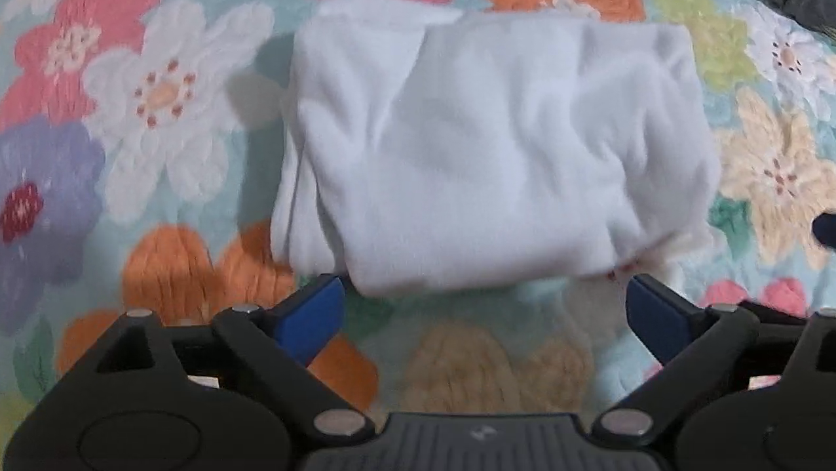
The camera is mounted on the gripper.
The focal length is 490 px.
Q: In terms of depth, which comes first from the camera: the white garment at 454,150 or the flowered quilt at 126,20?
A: It's the white garment.
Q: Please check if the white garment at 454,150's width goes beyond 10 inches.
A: nope
